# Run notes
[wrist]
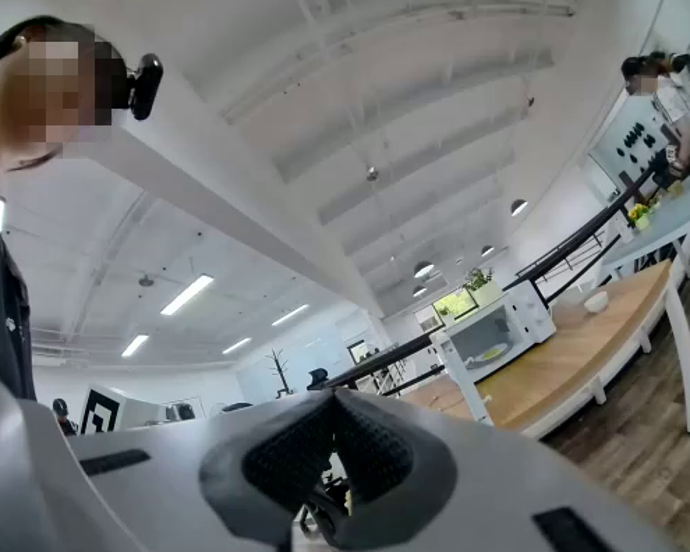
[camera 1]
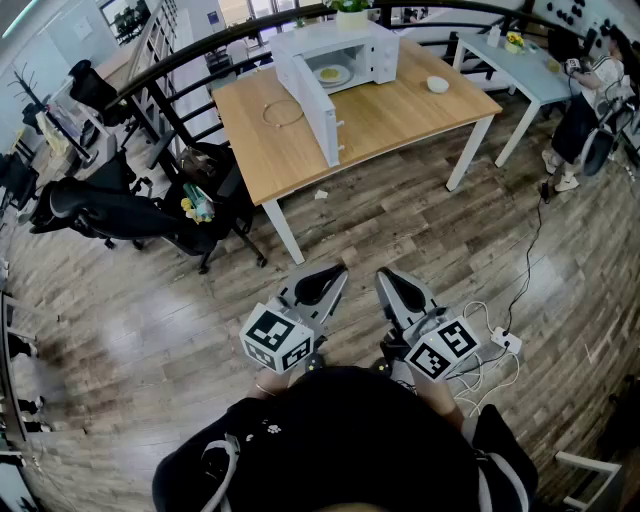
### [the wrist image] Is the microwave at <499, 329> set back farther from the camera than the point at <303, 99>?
No.

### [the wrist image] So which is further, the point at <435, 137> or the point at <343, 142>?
The point at <435, 137>.

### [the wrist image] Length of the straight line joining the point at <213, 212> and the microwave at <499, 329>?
1.67 meters.

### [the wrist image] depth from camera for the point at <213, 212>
1.11 meters.

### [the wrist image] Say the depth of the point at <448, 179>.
4.31 meters.

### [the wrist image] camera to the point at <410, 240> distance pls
5.50 meters.

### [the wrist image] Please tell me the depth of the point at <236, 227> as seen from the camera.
1.30 meters.

